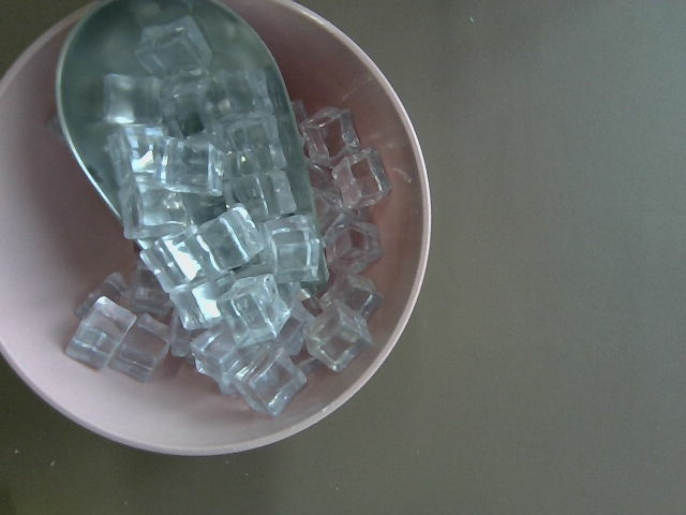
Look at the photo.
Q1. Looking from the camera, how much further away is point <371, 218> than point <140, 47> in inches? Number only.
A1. 2.1

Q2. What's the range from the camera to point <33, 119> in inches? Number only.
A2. 8.9

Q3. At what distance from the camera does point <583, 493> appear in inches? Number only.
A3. 12.0

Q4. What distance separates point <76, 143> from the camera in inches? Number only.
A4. 8.3

